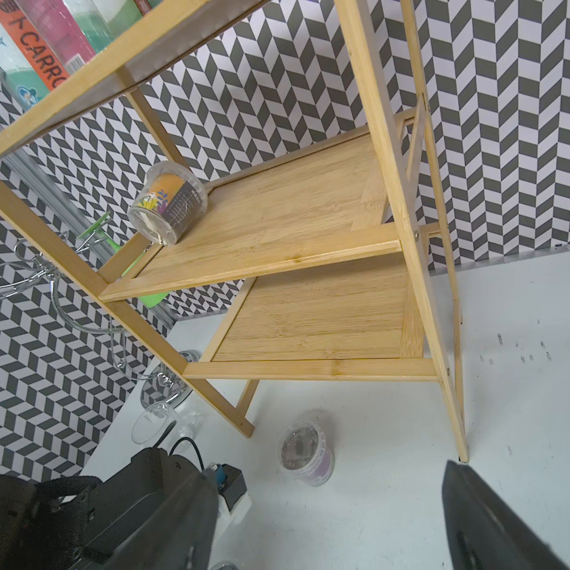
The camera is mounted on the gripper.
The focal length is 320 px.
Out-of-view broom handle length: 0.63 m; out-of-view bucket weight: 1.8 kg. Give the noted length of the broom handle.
0.63 m

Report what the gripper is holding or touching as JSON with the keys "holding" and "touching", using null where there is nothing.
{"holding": null, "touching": null}

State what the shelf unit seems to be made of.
It seems to be made of light-colored wood or bamboo.

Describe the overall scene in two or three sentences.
A light wooden shelf unit stands on a white surface against walls covered in a black-and-white geometric pattern. A clear container with a colorful label sits on the middle shelf, several colorful packages are on the top shelf, and another small tub stands on the white surface below. Dark gripper parts are visible along the bottom edge, and some metal wire racks and clear glassware are on the left.

Quick one: is the small container at (x=168, y=203) under 0.2 m wide?
Yes.

